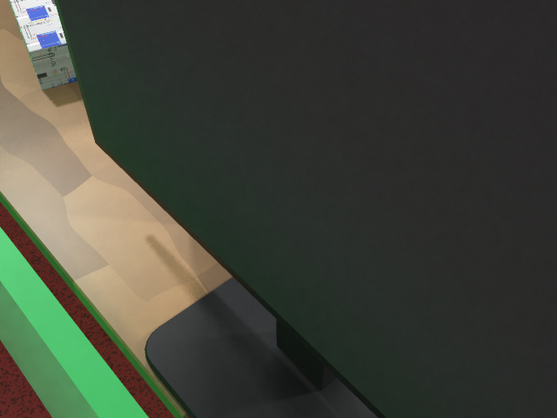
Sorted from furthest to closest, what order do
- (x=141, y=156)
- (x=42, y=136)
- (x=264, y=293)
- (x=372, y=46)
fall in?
(x=42, y=136)
(x=141, y=156)
(x=264, y=293)
(x=372, y=46)

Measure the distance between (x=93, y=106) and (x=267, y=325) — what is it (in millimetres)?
248

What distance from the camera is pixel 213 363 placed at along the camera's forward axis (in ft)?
1.72

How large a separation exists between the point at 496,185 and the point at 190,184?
28.2 centimetres

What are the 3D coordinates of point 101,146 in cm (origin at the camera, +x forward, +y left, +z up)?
(60.9, 17.1, 6.0)

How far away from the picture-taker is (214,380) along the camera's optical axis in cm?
51.2

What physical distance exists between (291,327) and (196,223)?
11.7 centimetres

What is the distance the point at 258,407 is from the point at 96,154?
1.192 ft

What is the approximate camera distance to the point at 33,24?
801mm

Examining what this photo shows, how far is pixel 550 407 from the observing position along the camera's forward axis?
27.7 centimetres

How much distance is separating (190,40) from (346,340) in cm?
20.7

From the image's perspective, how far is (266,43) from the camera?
307 mm

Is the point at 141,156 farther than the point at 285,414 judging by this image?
Yes

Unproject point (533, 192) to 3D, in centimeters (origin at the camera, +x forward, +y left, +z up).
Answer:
(22.5, -9.1, 0.6)

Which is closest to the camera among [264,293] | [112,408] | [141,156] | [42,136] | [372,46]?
[372,46]

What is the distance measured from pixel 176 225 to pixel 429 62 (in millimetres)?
445

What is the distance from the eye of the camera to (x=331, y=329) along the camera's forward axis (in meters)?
0.41

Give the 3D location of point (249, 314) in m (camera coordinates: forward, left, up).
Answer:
(0.556, 0.026, -0.093)

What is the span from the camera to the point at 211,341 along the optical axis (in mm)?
537

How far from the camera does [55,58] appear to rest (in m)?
0.78

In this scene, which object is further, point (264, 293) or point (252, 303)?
point (252, 303)

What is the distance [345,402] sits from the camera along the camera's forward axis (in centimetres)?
49.9

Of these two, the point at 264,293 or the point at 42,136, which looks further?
the point at 42,136
